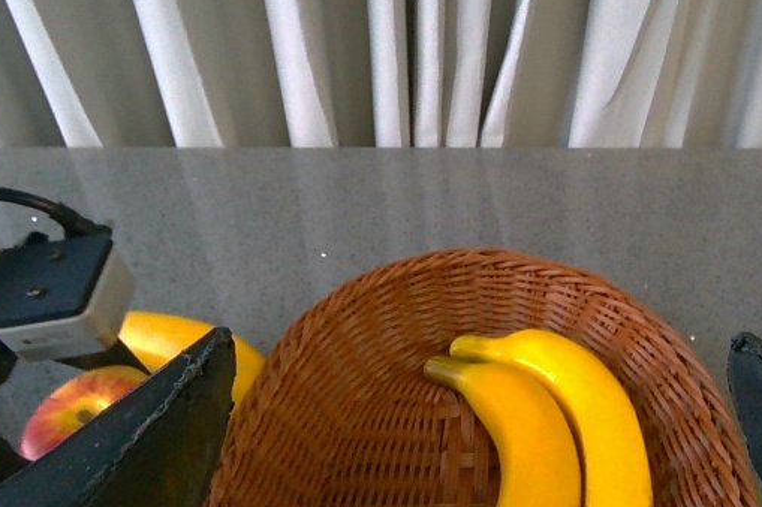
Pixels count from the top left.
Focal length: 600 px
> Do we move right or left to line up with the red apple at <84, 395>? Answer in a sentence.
Relative to the gripper, the red apple at <84, 395> is on the left.
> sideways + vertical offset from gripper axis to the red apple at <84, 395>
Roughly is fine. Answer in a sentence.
Aligning the claw with the red apple at <84, 395> in gripper coordinates takes 0.18m to the left and 0.15m down.
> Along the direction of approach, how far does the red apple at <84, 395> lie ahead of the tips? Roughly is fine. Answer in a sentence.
Only counting the approach direction, the red apple at <84, 395> is forward of the fingertip plane by 0.13m.
